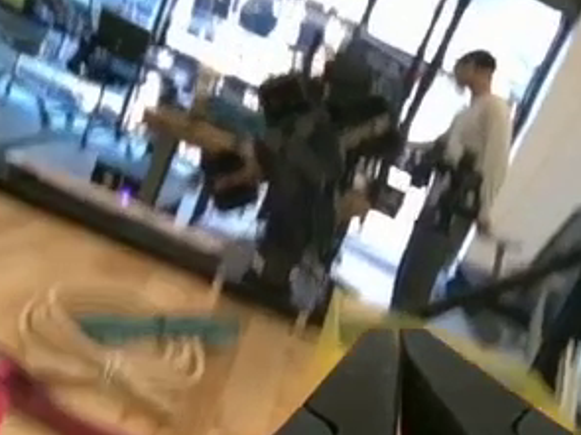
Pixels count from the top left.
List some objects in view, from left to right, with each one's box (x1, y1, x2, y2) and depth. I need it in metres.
beige rope bundle: [18, 285, 207, 415], 0.519 m
teal object: [75, 315, 240, 346], 0.542 m
computer monitor: [95, 10, 152, 63], 4.360 m

